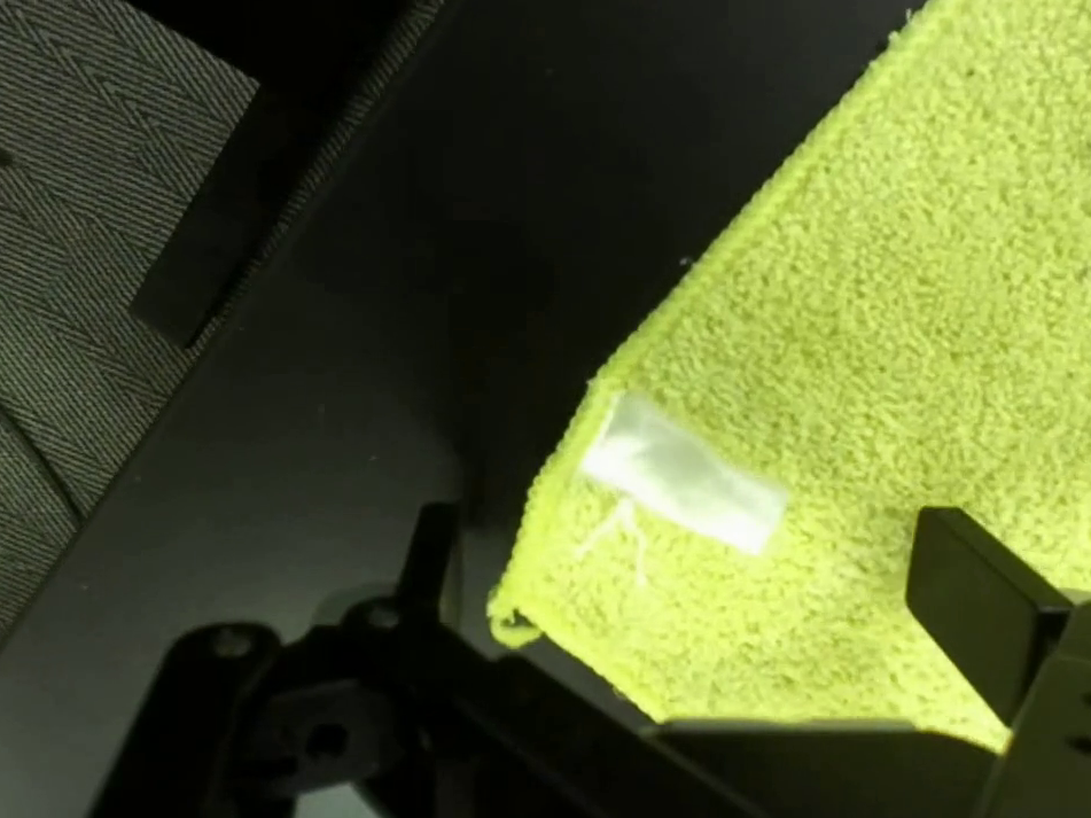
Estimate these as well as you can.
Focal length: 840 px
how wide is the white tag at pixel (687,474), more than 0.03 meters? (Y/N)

N.

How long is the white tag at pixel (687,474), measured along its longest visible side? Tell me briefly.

0.039 meters.

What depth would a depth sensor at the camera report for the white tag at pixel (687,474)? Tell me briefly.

0.162 meters or so.

